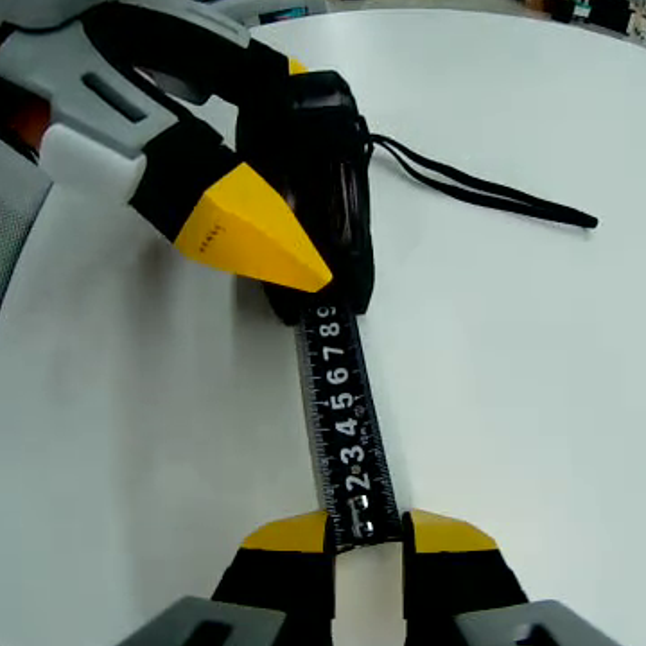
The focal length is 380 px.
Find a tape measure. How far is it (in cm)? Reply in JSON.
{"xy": [352, 472], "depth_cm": 11.6}
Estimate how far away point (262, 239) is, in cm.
10.0
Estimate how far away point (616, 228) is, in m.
0.191
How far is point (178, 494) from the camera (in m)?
0.130
